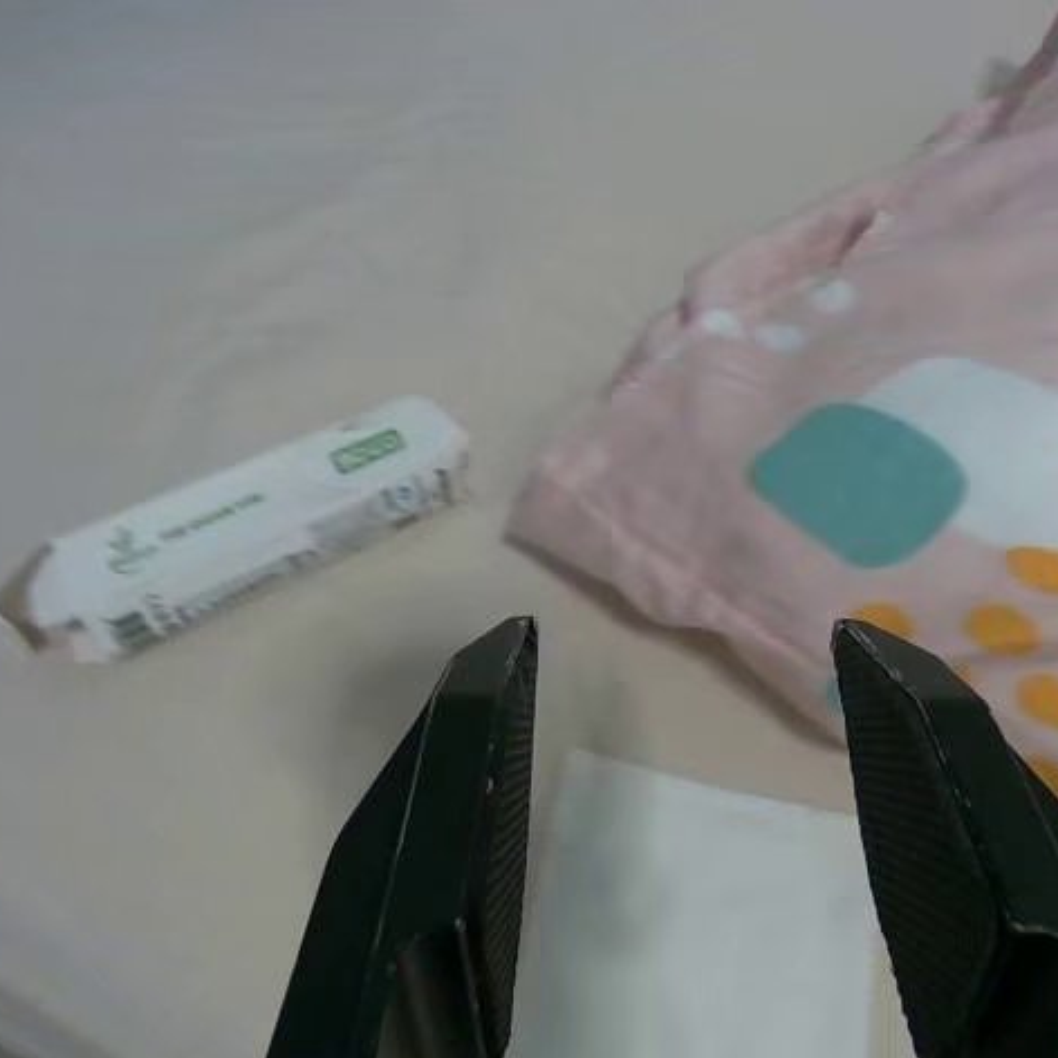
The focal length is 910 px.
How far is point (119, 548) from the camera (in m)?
0.299
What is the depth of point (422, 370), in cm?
37.6
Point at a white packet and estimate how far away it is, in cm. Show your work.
Location: (231, 557)
Edges: (14, 629), (467, 440)
Span in pixels = √((467 − 14)² + (629 − 440)²) = 491 px
Actual span ≈ 15.9 cm
Depth = focal length × actual span / span in pixels = 910 × 15.9 / 491 = 29.5 cm
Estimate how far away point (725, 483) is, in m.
0.271
